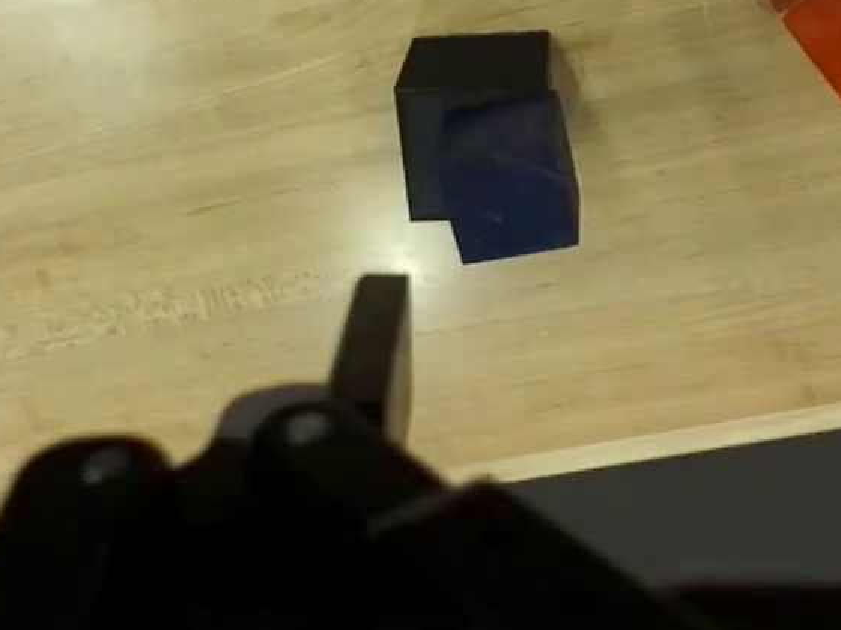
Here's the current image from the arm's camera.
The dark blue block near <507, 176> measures 0.052 m across.
